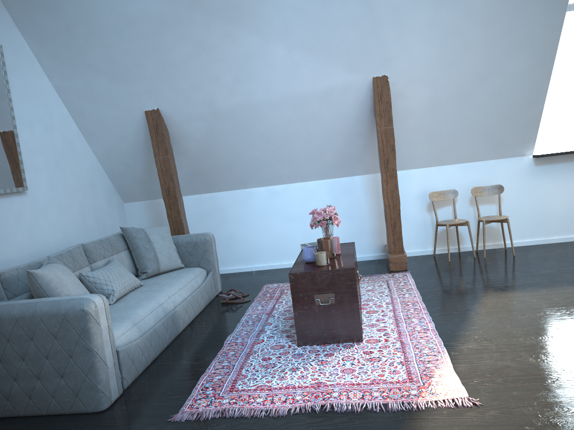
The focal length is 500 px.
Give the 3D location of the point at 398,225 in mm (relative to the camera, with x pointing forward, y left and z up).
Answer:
(4924, -1102, -108)

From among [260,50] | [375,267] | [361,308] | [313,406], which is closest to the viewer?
[313,406]

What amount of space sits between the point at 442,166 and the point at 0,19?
4346 millimetres

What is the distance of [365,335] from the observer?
3.29 metres

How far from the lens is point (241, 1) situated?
13.3ft

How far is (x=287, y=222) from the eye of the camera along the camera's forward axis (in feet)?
18.5

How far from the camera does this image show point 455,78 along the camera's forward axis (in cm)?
455

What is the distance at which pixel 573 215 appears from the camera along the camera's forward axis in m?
5.22

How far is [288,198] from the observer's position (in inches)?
220

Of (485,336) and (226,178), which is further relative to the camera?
(226,178)

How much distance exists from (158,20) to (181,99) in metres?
0.79

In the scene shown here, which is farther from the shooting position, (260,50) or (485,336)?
(260,50)

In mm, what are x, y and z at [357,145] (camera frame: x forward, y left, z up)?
(5153, -729, 718)

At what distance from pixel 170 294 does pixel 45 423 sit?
4.51ft

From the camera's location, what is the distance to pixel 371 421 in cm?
223

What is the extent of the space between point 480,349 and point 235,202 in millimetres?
3427

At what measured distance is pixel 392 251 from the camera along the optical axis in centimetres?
500

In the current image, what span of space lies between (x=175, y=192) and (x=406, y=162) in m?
2.44

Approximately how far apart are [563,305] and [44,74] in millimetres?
4700

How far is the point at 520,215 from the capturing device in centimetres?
529

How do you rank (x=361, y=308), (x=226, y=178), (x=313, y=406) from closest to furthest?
(x=313, y=406) → (x=361, y=308) → (x=226, y=178)

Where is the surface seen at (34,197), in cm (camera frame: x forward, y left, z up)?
(426, 216, 15)

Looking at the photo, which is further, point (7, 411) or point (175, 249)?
point (175, 249)
